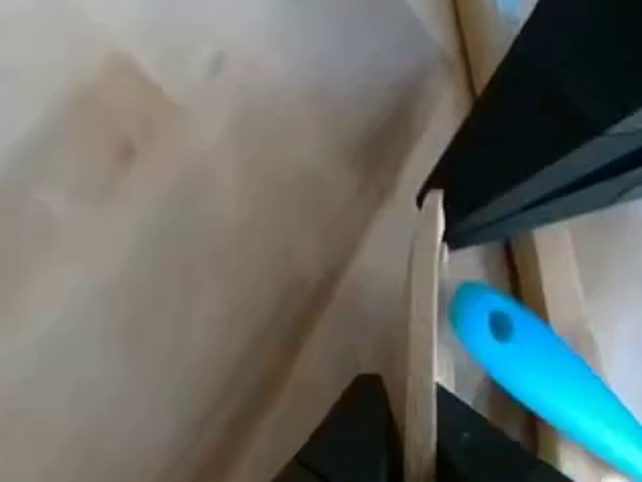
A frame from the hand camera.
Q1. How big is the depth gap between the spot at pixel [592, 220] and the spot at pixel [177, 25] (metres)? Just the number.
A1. 0.071

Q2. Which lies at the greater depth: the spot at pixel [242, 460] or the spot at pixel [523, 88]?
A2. spot at pixel [523, 88]

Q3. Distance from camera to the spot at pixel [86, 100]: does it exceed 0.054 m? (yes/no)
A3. Yes.

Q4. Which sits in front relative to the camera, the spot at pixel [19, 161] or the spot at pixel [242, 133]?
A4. spot at pixel [19, 161]

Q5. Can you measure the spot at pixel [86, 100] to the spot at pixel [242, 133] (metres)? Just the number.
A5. 0.026

